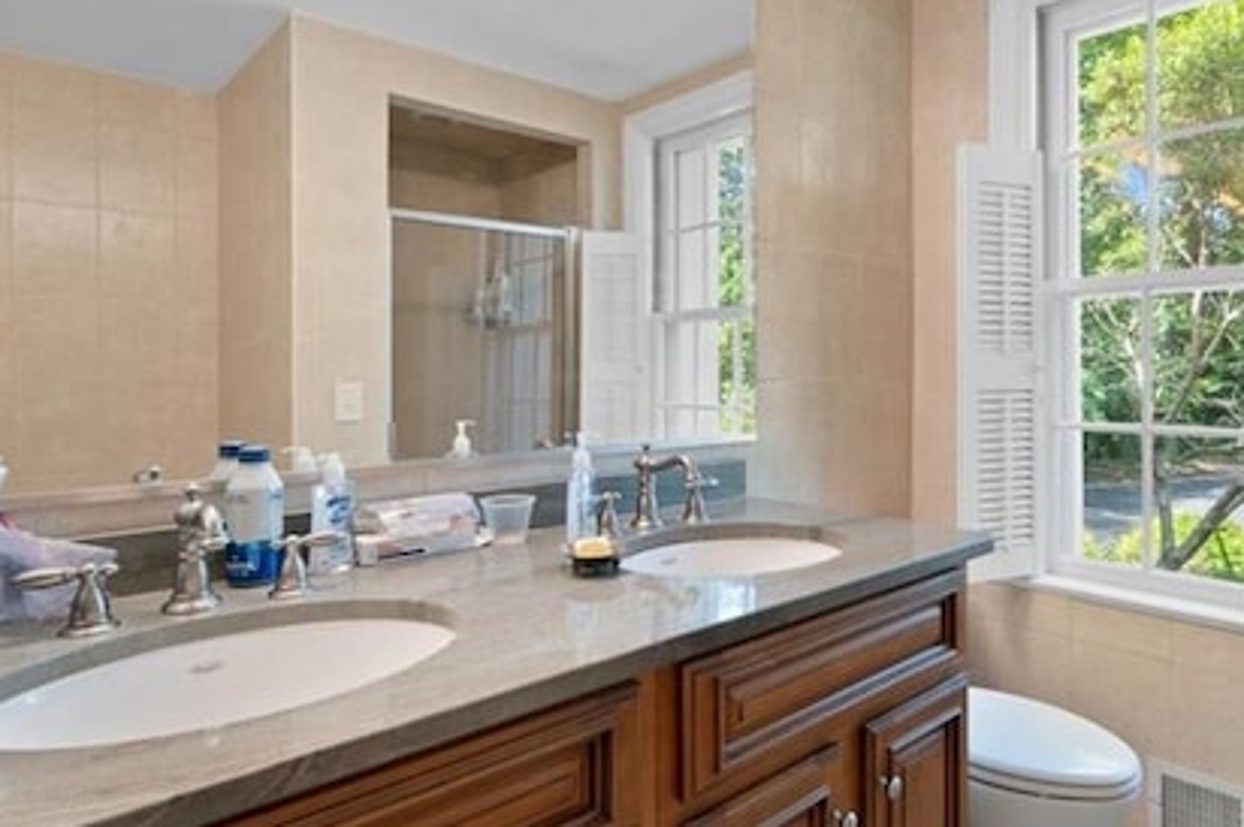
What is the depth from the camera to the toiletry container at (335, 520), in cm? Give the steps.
Edges: (330, 452), (332, 574)
Real size parallel to the image plane ≈ 17.9 cm
Size in pixels = √((332 - 330)² + (574 - 452)²) = 122 px
Focal length ≈ 830 px
Distance from the camera = focal length · real size / size in pixels = 830 · 17.9 / 122 = 121.8 cm
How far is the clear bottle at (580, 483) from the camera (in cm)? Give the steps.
Edges: (577, 433), (575, 548)
Real size parallel to the image plane ≈ 20.5 cm
Size in pixels = √((577 - 575)² + (548 - 433)²) = 115 px
Distance from the camera = focal length · real size / size in pixels = 830 · 20.5 / 115 = 148.0 cm
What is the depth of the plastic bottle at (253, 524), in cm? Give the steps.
Edges: (255, 444), (252, 587)
Real size parallel to the image plane ≈ 19.3 cm
Size in pixels = √((255 - 252)² + (587 - 444)²) = 143 px
Distance from the camera = focal length · real size / size in pixels = 830 · 19.3 / 143 = 112.0 cm
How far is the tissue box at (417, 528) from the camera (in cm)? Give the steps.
Edges: (354, 537), (480, 519)
Real size parallel to the image plane ≈ 19.9 cm
Size in pixels = √((480 - 354)² + (537 - 519)²) = 127 px
Distance from the camera = focal length · real size / size in pixels = 830 · 19.9 / 127 = 130.1 cm
